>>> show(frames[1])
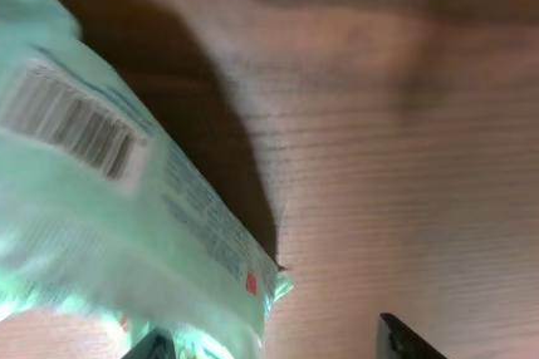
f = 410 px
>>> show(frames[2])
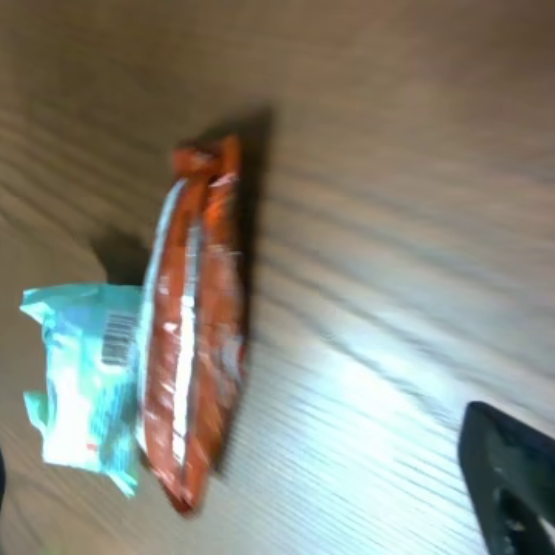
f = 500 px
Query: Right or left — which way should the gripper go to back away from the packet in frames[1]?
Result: right
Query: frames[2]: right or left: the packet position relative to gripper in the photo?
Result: left
